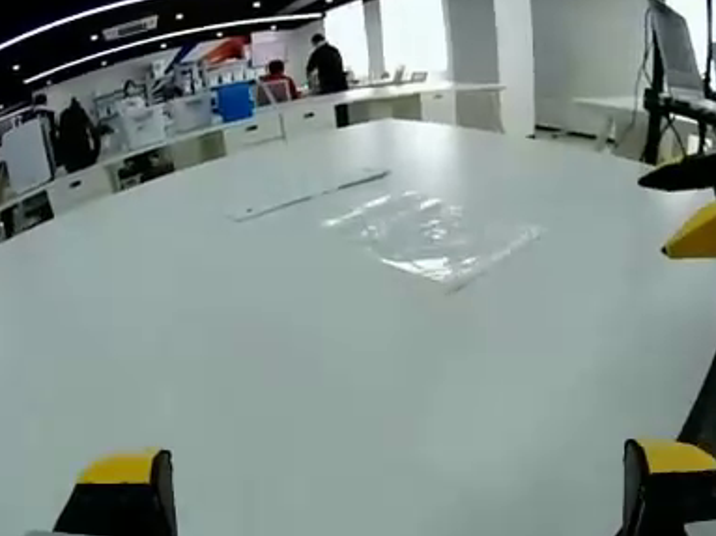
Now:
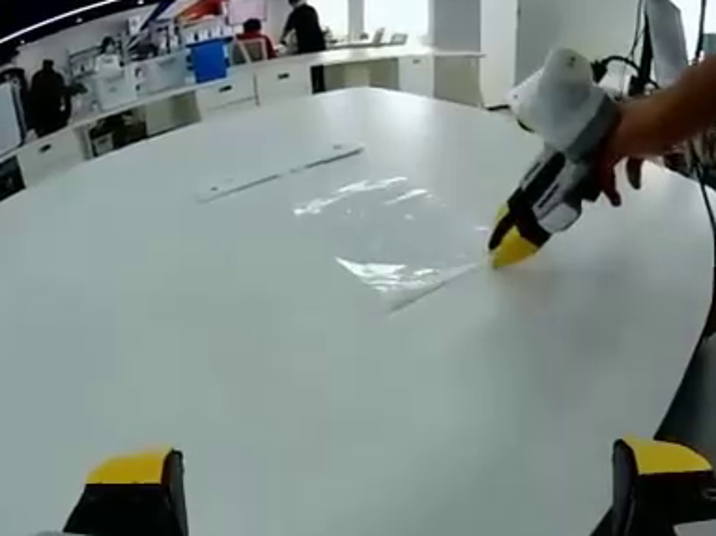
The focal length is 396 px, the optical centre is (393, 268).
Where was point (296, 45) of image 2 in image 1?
[319, 86]
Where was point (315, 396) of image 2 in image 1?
[344, 387]
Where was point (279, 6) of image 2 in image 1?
[300, 48]
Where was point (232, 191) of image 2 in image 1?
[263, 213]
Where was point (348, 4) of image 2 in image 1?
[367, 44]
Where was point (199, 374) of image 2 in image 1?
[229, 370]
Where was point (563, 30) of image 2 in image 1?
[578, 57]
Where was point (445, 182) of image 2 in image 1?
[471, 196]
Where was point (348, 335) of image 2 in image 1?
[378, 331]
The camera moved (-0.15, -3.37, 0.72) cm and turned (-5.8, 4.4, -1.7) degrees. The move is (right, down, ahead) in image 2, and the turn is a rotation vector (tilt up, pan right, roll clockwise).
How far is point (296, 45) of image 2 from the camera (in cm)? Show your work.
In image 1: (319, 86)
Lens distortion: too large to triangulate
Depth by eye: about 416.8 cm
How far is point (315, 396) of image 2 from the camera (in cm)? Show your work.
In image 1: (344, 387)
Lens distortion: too large to triangulate
Depth by eye: about 25.0 cm
